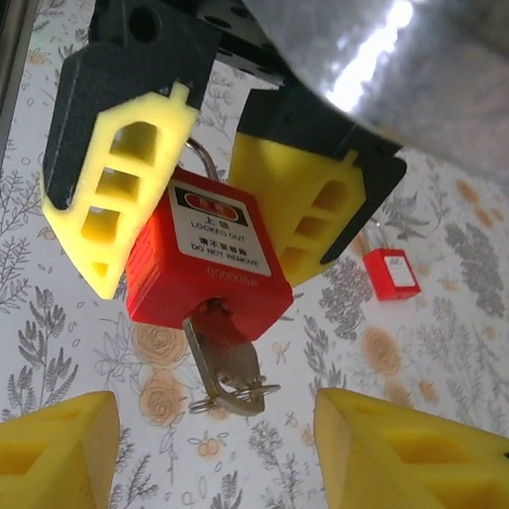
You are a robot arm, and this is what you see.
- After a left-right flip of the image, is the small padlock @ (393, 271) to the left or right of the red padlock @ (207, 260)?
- left
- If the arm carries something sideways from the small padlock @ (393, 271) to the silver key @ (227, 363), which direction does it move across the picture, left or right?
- left
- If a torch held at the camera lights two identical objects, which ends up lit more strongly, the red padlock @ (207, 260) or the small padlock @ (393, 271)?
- the red padlock
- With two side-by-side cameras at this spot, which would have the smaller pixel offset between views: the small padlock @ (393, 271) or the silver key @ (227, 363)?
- the small padlock
